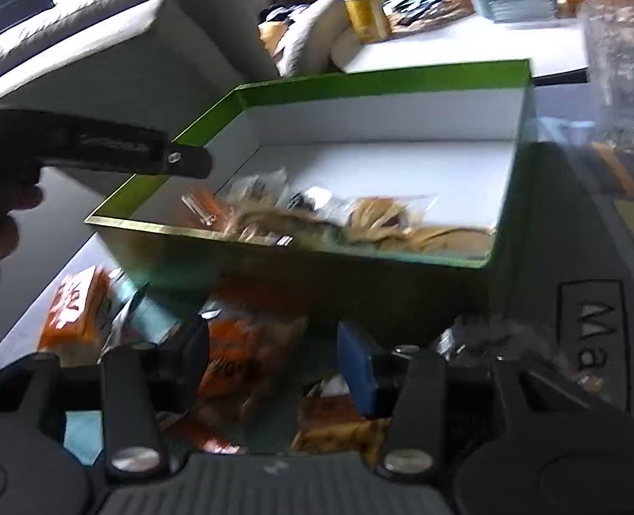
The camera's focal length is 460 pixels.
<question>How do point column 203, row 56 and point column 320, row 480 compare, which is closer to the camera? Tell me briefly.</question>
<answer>Point column 320, row 480 is closer.</answer>
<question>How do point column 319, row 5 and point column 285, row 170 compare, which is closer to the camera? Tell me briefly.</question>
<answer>Point column 285, row 170 is closer.</answer>
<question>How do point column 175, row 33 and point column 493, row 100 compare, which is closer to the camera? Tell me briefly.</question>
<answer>Point column 493, row 100 is closer.</answer>
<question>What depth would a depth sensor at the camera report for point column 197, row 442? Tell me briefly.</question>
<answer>About 21.6cm from the camera.</answer>
